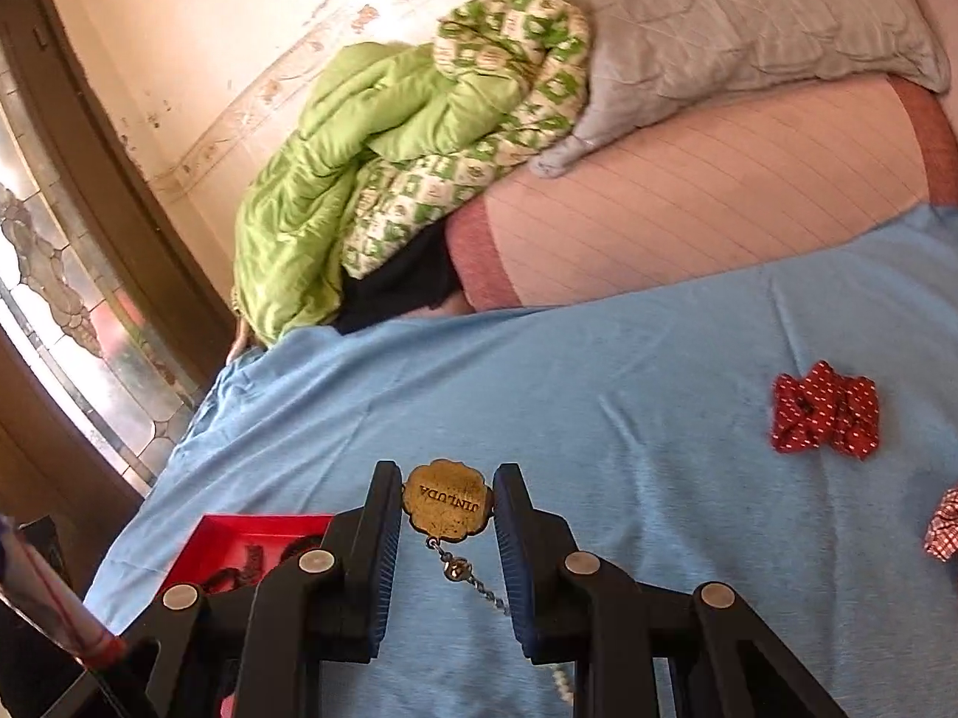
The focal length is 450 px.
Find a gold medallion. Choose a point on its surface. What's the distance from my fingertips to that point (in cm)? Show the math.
Where the fingertips would meet: at (446, 482), depth ~ 12.9 cm
Gold medallion: at (444, 496), depth ~ 11.2 cm
Ahead = object depth - fingertip depth = 11.2 - 12.9 = -1.7 cm
Right of the fingertips ~ -0.1 cm
Down from the fingertips ~ -0.1 cm
Total distance = sqrt(ahead**2 + right**2 + down**2) = sqrt((-1.7)**2 + (-0.1)**2 + (-0.1)**2) = 1.7 cm
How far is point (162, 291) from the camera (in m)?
1.106
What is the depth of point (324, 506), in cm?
46.0
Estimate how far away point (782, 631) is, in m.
0.165
